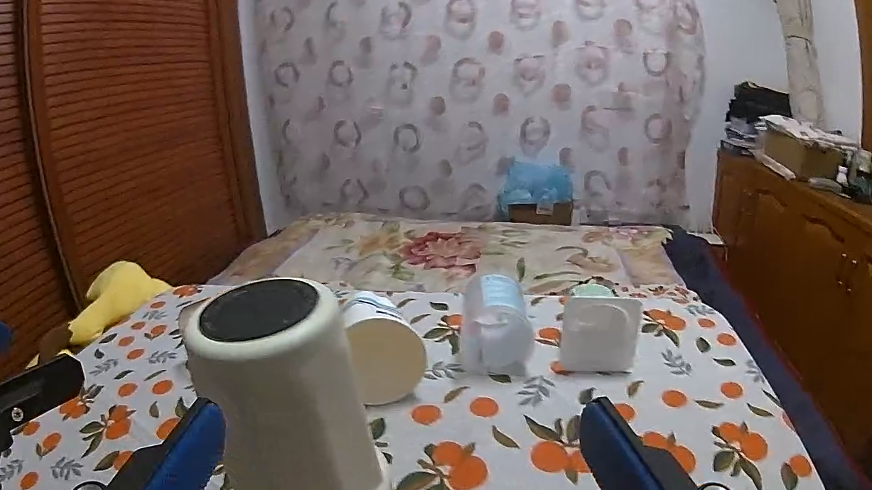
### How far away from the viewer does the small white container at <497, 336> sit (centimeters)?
33 centimeters

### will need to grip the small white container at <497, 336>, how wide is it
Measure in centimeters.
5 centimeters

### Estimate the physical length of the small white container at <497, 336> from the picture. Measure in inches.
3 inches

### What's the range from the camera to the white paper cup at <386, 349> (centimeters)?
30 centimeters

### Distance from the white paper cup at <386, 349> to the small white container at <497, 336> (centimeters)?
9 centimeters

